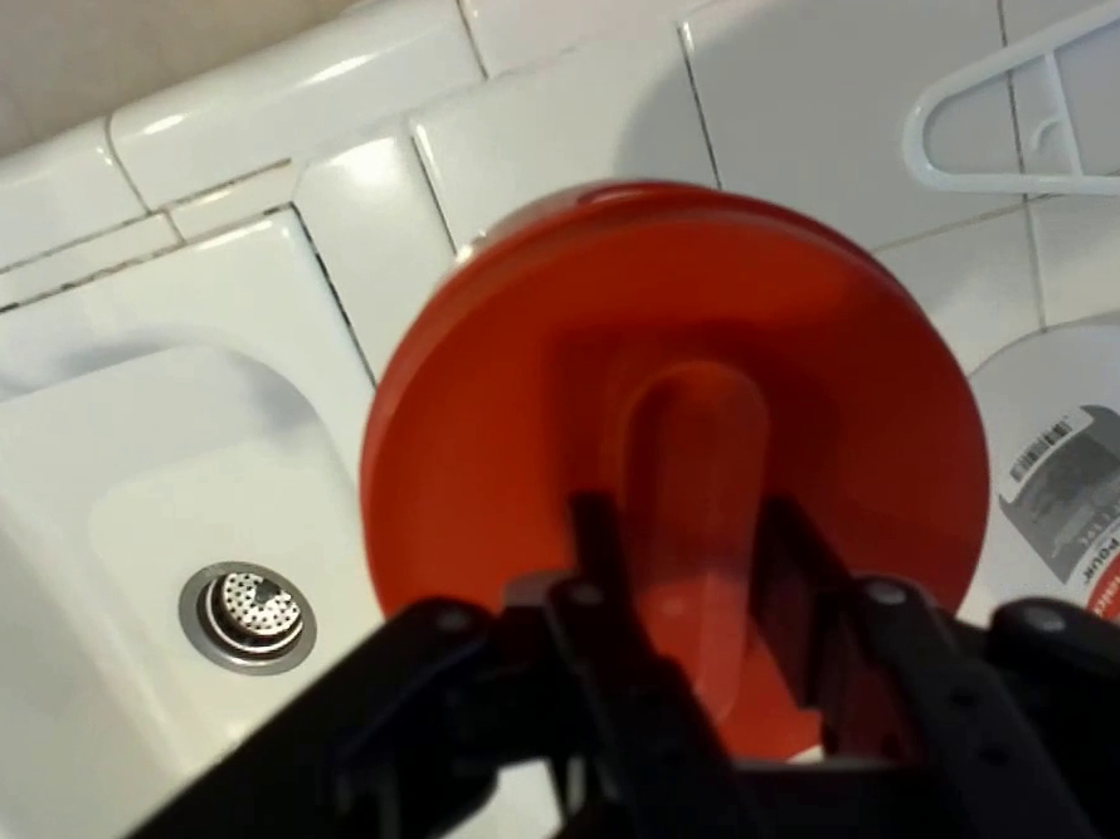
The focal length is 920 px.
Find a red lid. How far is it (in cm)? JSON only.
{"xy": [670, 354], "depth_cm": 15.1}
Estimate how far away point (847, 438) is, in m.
0.159
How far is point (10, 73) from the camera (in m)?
1.427
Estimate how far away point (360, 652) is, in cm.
11.3
